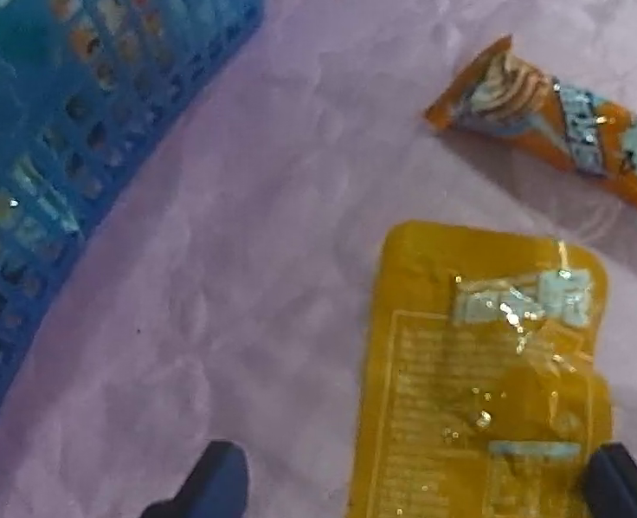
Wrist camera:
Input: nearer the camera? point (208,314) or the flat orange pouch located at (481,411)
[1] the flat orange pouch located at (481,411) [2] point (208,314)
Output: [1]
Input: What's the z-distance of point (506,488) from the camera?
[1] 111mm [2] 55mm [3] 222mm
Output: [1]
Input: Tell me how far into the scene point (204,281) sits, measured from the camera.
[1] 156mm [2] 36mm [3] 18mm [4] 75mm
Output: [1]
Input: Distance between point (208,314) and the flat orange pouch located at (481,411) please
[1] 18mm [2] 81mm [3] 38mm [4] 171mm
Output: [2]
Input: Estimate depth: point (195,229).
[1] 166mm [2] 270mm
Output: [1]
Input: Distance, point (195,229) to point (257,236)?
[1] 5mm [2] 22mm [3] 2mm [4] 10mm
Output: [2]
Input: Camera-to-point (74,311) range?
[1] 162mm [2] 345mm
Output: [1]
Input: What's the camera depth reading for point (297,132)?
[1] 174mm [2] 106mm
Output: [1]
